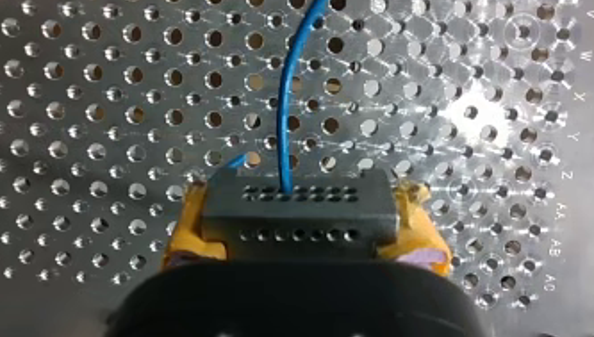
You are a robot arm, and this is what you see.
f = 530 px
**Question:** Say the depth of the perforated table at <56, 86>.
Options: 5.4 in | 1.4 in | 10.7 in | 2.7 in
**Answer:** 10.7 in

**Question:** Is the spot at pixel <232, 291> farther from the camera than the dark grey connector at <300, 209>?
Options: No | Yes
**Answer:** No

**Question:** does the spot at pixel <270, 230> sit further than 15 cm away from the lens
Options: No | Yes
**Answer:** No

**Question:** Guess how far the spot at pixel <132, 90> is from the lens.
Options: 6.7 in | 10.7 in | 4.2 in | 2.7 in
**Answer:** 10.7 in

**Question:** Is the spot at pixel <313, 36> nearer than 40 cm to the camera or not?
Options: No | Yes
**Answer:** Yes

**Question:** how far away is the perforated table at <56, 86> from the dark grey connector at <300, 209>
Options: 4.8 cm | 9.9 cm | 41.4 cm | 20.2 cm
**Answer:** 20.2 cm

